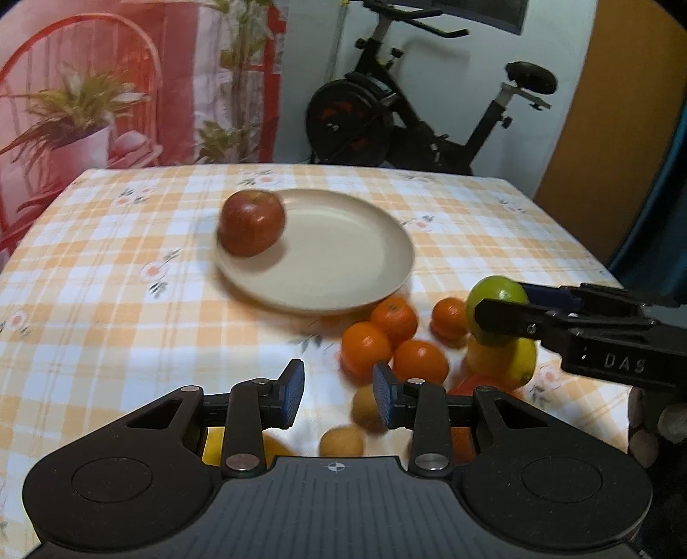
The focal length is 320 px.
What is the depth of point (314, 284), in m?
0.291
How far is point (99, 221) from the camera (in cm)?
32.4
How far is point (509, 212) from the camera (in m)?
0.494
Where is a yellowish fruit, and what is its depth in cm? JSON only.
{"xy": [511, 363], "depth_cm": 17.7}
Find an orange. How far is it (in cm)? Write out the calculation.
Pixel: (366, 346)
Endpoints: (345, 371), (380, 329)
Size in the image = sqrt((380 - 345)**2 + (371 - 329)**2) = 55 px
Physical size ~ 3.9 cm
Depth = focal length * physical size / size in the image = 320 * 3.9 / 55 = 22.7 cm
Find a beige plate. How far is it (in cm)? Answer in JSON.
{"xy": [342, 255], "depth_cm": 32.7}
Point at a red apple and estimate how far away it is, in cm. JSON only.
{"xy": [253, 216], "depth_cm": 27.2}
